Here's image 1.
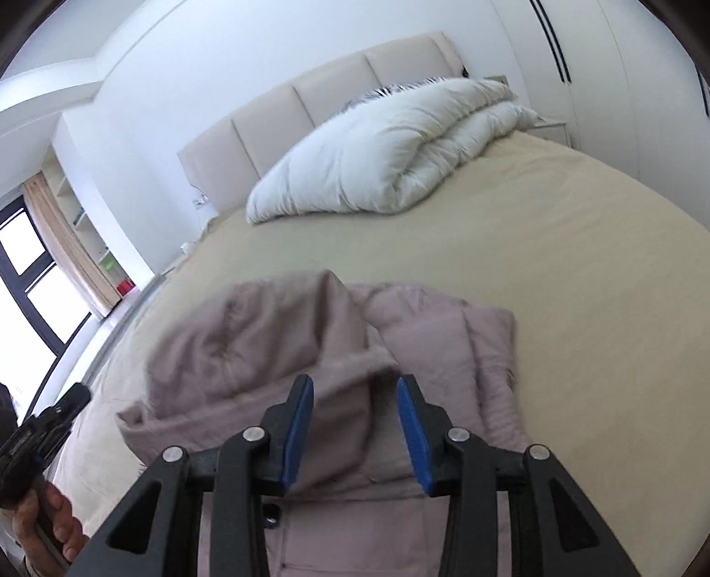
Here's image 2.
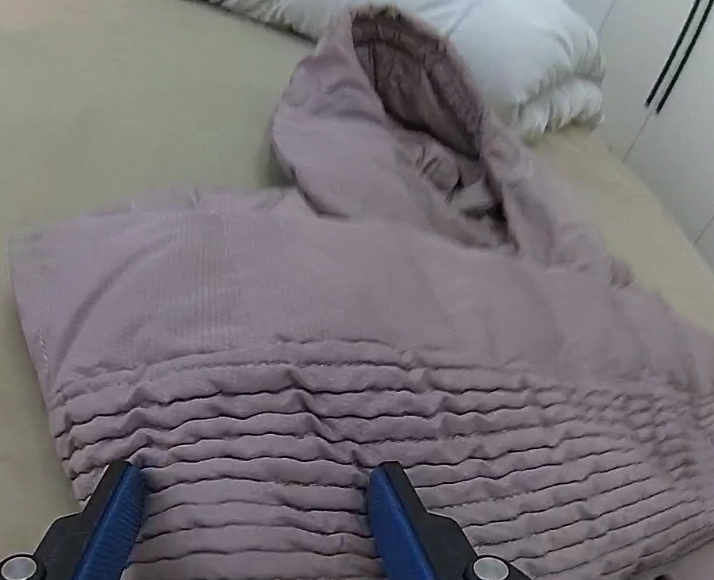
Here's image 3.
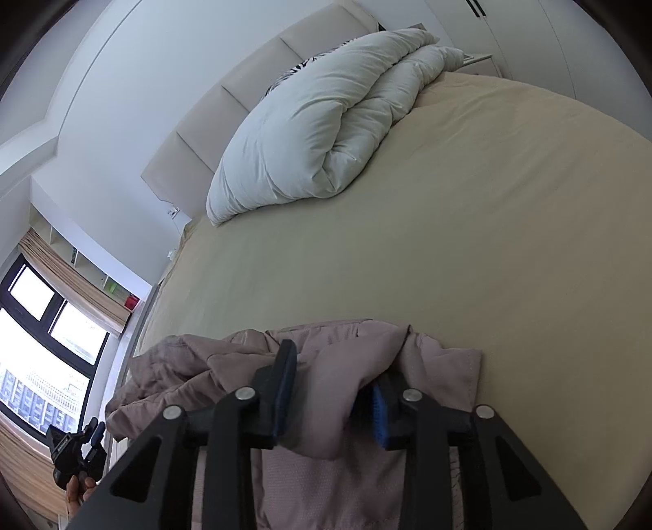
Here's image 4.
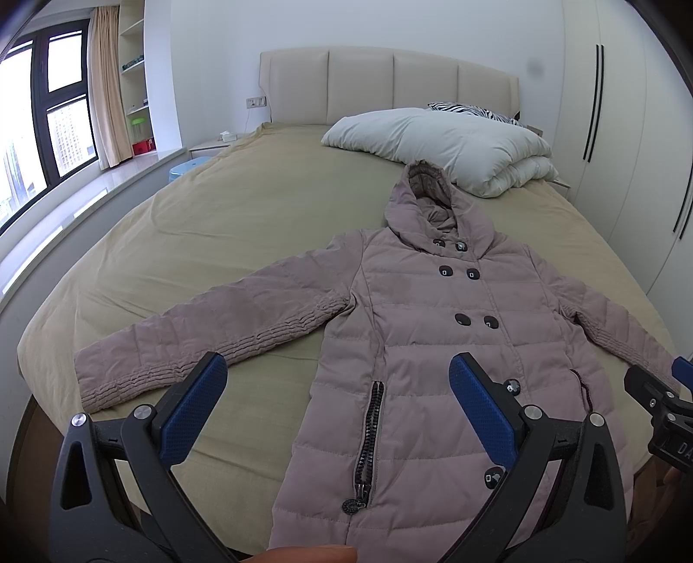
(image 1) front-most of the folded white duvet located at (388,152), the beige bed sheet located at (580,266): The beige bed sheet
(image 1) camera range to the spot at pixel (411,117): 23 inches
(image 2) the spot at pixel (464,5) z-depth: 23 inches
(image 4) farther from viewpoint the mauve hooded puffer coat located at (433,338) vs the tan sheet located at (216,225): The tan sheet
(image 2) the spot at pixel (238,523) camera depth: 4 inches
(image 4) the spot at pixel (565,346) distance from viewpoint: 12 inches
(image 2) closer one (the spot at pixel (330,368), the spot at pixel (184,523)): The spot at pixel (184,523)
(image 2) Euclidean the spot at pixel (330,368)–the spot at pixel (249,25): 29 inches
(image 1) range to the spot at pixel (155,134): 58 inches
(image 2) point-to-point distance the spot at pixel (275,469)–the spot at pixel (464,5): 26 inches
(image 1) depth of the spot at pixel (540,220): 15 inches
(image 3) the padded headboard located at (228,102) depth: 44 inches
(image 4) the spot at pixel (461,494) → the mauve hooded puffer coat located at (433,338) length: 8 inches
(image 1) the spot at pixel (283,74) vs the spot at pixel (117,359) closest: The spot at pixel (117,359)
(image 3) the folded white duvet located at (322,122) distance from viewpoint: 16 inches
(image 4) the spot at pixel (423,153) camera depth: 34 inches
